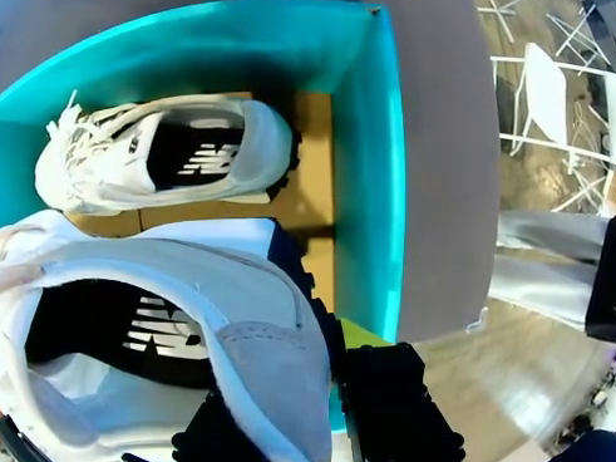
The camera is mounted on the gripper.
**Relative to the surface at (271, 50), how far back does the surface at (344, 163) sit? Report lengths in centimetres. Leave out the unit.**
6.6

